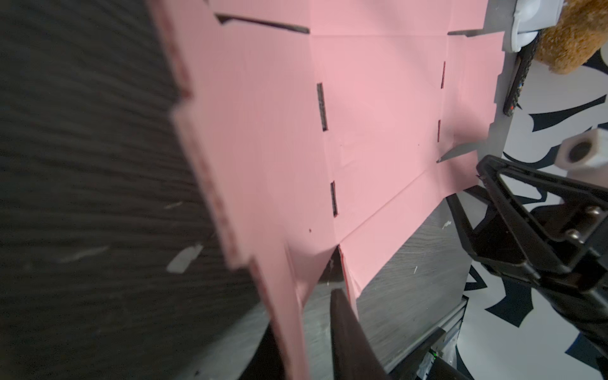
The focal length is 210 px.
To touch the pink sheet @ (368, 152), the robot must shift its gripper 3.3 cm right, 4.8 cm up and 5.1 cm forward.
